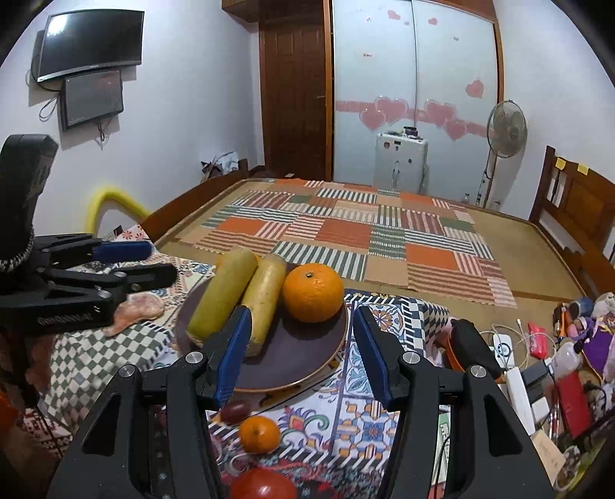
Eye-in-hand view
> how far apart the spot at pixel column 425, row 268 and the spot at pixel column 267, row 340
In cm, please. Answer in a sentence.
In the real scene, the spot at pixel column 425, row 268 and the spot at pixel column 267, row 340 are separated by 57.6cm, point to point.
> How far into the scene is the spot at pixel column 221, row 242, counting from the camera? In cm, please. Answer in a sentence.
The spot at pixel column 221, row 242 is at a depth of 79.1cm.
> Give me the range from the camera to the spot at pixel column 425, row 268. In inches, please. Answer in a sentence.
From the lens, the spot at pixel column 425, row 268 is about 25.3in away.
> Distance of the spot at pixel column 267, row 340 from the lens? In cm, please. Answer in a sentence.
The depth of the spot at pixel column 267, row 340 is 24.1cm.
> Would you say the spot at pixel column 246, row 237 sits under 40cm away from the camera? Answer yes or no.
no
